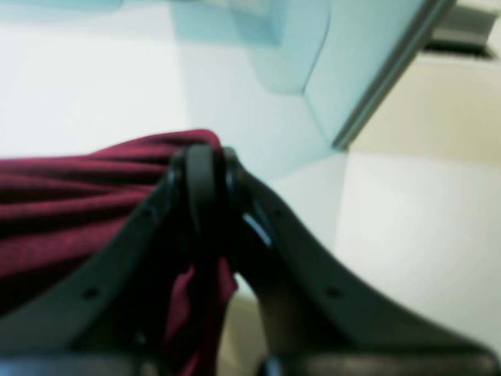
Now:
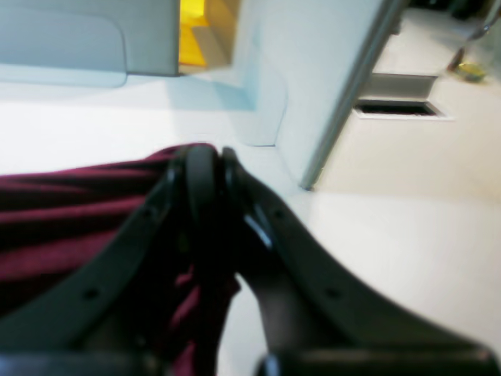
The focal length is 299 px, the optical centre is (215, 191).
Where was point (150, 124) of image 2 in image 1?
[152, 58]
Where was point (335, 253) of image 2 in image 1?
[372, 229]
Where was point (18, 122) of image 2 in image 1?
out of view
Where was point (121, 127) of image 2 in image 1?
[116, 61]
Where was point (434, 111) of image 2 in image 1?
[492, 56]
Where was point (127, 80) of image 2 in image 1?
[128, 1]
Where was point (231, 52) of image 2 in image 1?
out of view
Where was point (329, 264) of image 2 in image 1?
on the gripper
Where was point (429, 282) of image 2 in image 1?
[481, 268]
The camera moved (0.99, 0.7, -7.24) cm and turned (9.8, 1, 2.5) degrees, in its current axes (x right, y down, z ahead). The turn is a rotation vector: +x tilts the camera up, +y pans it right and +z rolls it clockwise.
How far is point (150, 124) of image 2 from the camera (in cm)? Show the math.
In image 1: (152, 58)
Lens distortion: small
Corrected for the turn = (152, 58) rotated by (-9.8, -1, -2.5) degrees = (146, 118)
Disparity in y = 118 - 124 = -6 px, too small to triangulate
Depth by eye ≈ 51.9 cm
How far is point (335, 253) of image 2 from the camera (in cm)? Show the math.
In image 1: (372, 229)
Lens distortion: small
Corrected for the turn = (372, 229) rotated by (-9.8, -1, -2.5) degrees = (373, 275)
Disparity in x = 373 - 335 = 38 px
Pixels from centre = 373 - 215 = 158 px
Depth = (focal length × move right - pixels from centre × move ahead) / disparity = (299 × 0.99 - 158 × (-7.24)) / 38 = (296.01 - (-1143.92)) / 38 = 1439.93 / 38 = 37.9 cm
